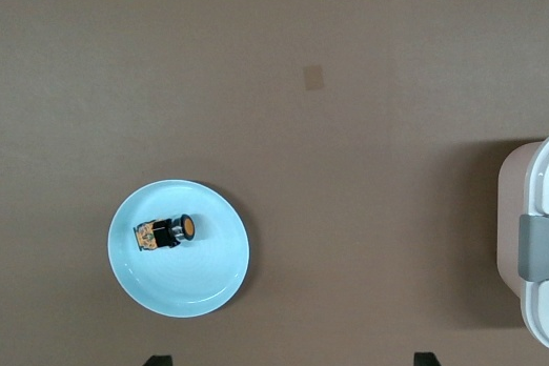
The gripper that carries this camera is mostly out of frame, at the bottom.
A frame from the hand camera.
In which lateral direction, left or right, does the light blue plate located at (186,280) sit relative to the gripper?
It's left for the light blue plate located at (186,280).

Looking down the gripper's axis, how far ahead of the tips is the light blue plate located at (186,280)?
That'd be 38.6 cm.

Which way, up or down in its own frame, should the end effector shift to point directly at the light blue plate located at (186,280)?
In the end effector's frame, the vertical direction toward the light blue plate located at (186,280) is down.

